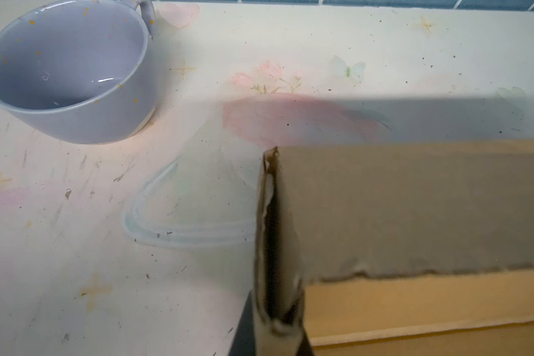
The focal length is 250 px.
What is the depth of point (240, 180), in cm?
23.5
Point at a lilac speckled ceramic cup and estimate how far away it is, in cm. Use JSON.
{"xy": [68, 67], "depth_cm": 25.3}
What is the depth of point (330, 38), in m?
0.338
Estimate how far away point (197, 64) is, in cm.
29.7
